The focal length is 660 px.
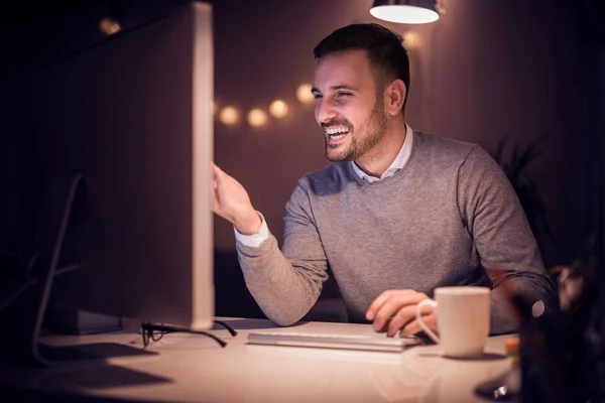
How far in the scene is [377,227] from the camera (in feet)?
6.89

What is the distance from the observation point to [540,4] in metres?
2.49

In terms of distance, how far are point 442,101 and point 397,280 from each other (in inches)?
33.0

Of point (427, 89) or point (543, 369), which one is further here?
point (427, 89)

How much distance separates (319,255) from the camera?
2154 millimetres

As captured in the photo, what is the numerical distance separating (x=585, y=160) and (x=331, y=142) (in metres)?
0.98

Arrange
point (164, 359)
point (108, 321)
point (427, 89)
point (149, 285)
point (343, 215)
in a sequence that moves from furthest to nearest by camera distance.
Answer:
point (427, 89) → point (343, 215) → point (108, 321) → point (164, 359) → point (149, 285)

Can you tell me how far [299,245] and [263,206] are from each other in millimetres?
638

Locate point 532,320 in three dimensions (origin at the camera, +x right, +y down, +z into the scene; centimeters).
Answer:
(28, 14, 79)

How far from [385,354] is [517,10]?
1.74 meters

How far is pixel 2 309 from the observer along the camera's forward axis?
1.38m

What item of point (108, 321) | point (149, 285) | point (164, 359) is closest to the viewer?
point (149, 285)

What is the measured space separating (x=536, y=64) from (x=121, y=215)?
1903mm

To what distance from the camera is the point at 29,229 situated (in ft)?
6.97

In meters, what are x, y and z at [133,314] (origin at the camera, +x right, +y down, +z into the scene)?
(-0.28, 0.19, 1.08)

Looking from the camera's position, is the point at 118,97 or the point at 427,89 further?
the point at 427,89

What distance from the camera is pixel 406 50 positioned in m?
2.54

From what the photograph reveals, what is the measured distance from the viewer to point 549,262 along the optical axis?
8.20 feet

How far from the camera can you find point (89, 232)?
1193 millimetres

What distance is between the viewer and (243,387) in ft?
3.26

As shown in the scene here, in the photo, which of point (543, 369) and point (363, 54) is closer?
point (543, 369)

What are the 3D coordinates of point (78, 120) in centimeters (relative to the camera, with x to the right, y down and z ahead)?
(-42, -15, 123)

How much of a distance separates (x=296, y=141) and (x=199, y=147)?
1781 mm
